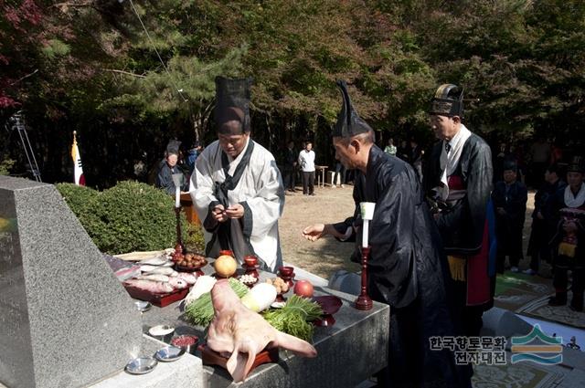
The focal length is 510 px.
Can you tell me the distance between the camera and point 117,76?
10.8 metres

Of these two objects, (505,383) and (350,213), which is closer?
(505,383)

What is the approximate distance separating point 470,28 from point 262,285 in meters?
17.8

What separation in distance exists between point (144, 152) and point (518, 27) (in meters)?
13.4

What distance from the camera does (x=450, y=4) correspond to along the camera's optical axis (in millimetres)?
28031

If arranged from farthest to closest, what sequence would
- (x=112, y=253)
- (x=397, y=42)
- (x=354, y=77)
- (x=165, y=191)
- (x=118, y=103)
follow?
(x=397, y=42) → (x=354, y=77) → (x=118, y=103) → (x=165, y=191) → (x=112, y=253)

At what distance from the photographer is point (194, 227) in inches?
289

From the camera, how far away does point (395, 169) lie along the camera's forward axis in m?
3.19

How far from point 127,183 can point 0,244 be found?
5.12 metres

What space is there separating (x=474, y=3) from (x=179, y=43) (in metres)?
13.8

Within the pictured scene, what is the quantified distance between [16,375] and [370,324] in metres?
1.86

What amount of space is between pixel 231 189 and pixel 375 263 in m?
1.53

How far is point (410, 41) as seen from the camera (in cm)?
1892

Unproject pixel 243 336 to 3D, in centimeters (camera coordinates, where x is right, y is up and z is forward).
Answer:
(-22, -65, 232)

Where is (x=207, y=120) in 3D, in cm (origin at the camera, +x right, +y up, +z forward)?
(-267, 234, 1608)

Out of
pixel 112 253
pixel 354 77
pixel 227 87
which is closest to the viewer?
pixel 227 87

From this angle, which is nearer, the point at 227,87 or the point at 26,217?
the point at 26,217

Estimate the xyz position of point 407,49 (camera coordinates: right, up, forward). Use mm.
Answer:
(4324, 5443, 19172)

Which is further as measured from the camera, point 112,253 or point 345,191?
point 345,191

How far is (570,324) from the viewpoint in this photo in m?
5.52

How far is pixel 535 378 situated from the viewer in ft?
13.7

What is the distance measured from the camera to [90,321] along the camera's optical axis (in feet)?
7.27

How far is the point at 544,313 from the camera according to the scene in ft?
19.2
